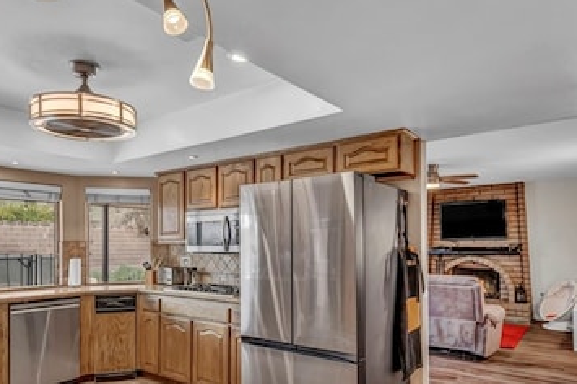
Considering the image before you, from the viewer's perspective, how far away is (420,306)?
11.2ft

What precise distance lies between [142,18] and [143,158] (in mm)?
2078

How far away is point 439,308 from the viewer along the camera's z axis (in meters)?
5.35

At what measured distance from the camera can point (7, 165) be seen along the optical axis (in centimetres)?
422

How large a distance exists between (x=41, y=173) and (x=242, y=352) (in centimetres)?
316

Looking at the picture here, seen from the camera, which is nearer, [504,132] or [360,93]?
[360,93]

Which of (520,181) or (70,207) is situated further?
(520,181)

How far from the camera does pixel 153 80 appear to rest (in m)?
3.09

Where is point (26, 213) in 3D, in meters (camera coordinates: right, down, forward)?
(-2.87, 0.25, 4.51)

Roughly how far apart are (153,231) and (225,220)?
4.37 feet

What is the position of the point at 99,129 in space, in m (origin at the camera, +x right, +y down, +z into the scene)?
(-1.16, -0.37, 2.61)

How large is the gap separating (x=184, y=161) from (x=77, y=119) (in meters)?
1.92

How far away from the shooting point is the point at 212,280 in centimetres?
473

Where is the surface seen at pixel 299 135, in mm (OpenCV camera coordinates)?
(73, -414, 3371)

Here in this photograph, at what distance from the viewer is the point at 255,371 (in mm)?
2960

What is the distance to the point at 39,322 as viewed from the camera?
147 inches

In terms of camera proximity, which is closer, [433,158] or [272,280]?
[272,280]

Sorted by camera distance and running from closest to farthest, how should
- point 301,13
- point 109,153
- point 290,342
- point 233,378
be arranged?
point 301,13 → point 290,342 → point 233,378 → point 109,153

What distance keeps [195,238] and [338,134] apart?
1.96 m

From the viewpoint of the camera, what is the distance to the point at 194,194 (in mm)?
4490

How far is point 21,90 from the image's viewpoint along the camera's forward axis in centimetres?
315

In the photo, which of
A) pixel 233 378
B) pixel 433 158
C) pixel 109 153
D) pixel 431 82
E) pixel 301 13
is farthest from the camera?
pixel 433 158

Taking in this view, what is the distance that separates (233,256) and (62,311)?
1.78m
